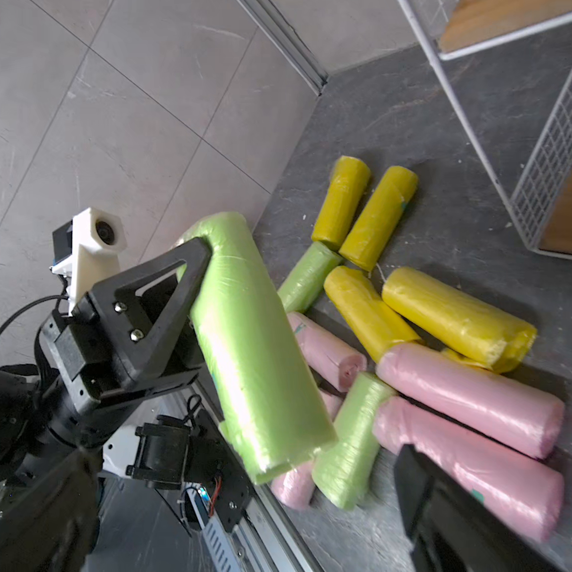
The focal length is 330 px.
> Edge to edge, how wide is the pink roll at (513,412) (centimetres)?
roughly 4.6cm
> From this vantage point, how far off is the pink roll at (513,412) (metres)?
roughly 0.260m
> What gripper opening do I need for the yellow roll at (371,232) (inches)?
roughly 1.9in
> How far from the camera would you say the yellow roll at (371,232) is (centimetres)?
roughly 44.9cm
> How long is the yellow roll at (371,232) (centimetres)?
roughly 13.6cm
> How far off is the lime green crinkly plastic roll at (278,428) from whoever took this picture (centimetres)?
roughly 14.4cm
